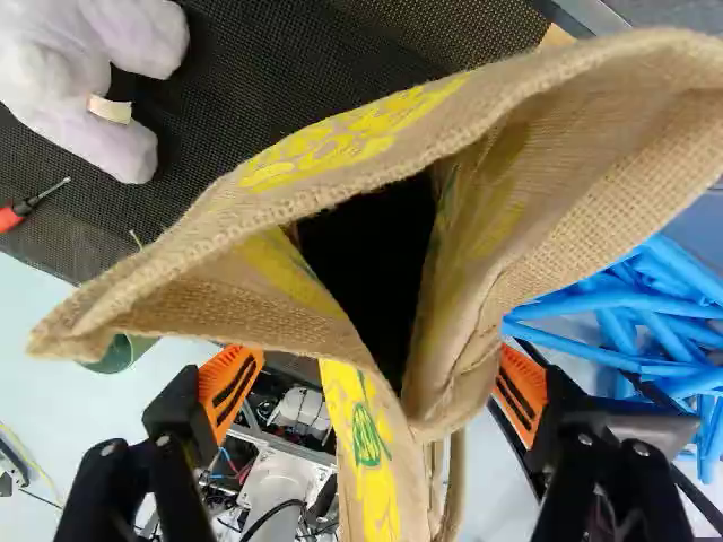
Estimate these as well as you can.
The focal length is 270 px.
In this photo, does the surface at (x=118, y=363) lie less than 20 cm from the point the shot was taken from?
nope

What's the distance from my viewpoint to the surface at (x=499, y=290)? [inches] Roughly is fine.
4 in

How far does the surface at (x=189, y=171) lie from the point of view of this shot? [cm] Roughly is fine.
35 cm

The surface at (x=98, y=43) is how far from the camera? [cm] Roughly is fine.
23 cm

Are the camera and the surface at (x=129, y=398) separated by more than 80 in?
nope

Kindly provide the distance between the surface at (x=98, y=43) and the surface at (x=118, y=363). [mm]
315 mm

